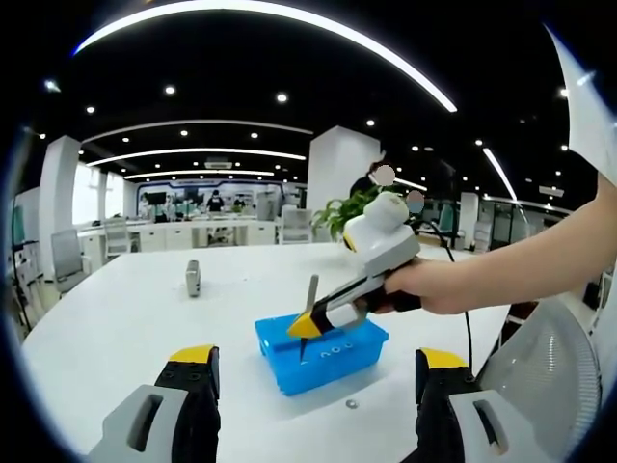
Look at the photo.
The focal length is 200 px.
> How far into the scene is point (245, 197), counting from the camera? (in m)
Roughly 4.872 meters.
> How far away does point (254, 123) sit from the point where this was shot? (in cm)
Roughly 311.1 centimeters from the viewpoint.
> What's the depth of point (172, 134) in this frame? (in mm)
Estimated at 2890 millimeters.
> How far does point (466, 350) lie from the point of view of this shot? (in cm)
It's roughly 27.1 centimeters from the lens.
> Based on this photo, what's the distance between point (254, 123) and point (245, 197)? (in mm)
Straight line: 2132 millimeters.
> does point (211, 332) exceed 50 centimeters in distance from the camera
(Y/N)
N
